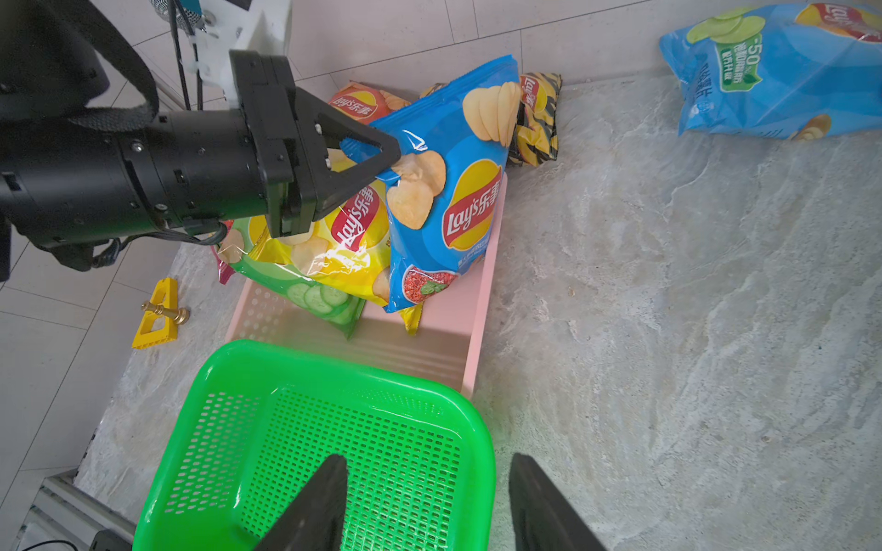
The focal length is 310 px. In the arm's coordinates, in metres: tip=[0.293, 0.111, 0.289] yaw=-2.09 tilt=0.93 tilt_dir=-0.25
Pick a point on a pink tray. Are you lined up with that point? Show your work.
Pink tray: at (430, 349)
Where the gripper would land if lowered straight down: (515, 448)
Gap right in the image ~ -0.097 m
Gap up in the image ~ 0.108 m
Image right, in the arm's axes = (cos(yaw), sin(yaw)) = (cos(-2.09), sin(-2.09)) = (-0.496, -0.868)
Image up, in the arm's axes = (-sin(yaw), cos(yaw)) = (0.868, -0.496)
Move = gap right * image right + gap up * image up = -0.097 * (-0.496, -0.868) + 0.108 * (0.868, -0.496) = (0.142, 0.031) m
Target = tip + move = (0.293, 0.111) + (0.142, 0.031) = (0.435, 0.142) m
Length of the move = sqrt(0.142**2 + 0.031**2) = 0.145 m
Lined up (within 0.02 m)? 0.145 >= 0.02, so no
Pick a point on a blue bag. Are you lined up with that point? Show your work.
Blue bag: at (459, 191)
Where the gripper would land if lowered straight down: (515, 448)
Gap right in the image ~ -0.012 m
Gap up in the image ~ 0.192 m
Image right, in the arm's axes = (cos(yaw), sin(yaw)) = (cos(-2.09), sin(-2.09)) = (-0.496, -0.868)
Image up, in the arm's axes = (-sin(yaw), cos(yaw)) = (0.868, -0.496)
Move = gap right * image right + gap up * image up = -0.012 * (-0.496, -0.868) + 0.192 * (0.868, -0.496) = (0.173, -0.085) m
Target = tip + move = (0.293, 0.111) + (0.173, -0.085) = (0.466, 0.026) m
Length of the move = sqrt(0.173**2 + (-0.085)**2) = 0.193 m
Lined up (within 0.02 m)? 0.193 >= 0.02, so no
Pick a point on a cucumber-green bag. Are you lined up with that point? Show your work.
Cucumber-green bag: at (315, 298)
Where the gripper would land if lowered straight down: (515, 448)
Gap right in the image ~ -0.223 m
Gap up in the image ~ 0.159 m
Image right, in the arm's axes = (cos(yaw), sin(yaw)) = (cos(-2.09), sin(-2.09)) = (-0.496, -0.868)
Image up, in the arm's axes = (-sin(yaw), cos(yaw)) = (0.868, -0.496)
Move = gap right * image right + gap up * image up = -0.223 * (-0.496, -0.868) + 0.159 * (0.868, -0.496) = (0.249, 0.115) m
Target = tip + move = (0.293, 0.111) + (0.249, 0.115) = (0.542, 0.226) m
Length of the move = sqrt(0.249**2 + 0.115**2) = 0.274 m
Lined up (within 0.02 m)? 0.274 >= 0.02, so no
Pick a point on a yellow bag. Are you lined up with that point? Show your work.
Yellow bag: at (335, 248)
Where the gripper would land if lowered straight down: (515, 448)
Gap right in the image ~ -0.165 m
Gap up in the image ~ 0.189 m
Image right, in the arm's axes = (cos(yaw), sin(yaw)) = (cos(-2.09), sin(-2.09)) = (-0.496, -0.868)
Image up, in the arm's axes = (-sin(yaw), cos(yaw)) = (0.868, -0.496)
Move = gap right * image right + gap up * image up = -0.165 * (-0.496, -0.868) + 0.189 * (0.868, -0.496) = (0.246, 0.049) m
Target = tip + move = (0.293, 0.111) + (0.246, 0.049) = (0.539, 0.160) m
Length of the move = sqrt(0.246**2 + 0.049**2) = 0.251 m
Lined up (within 0.02 m)? 0.251 >= 0.02, so no
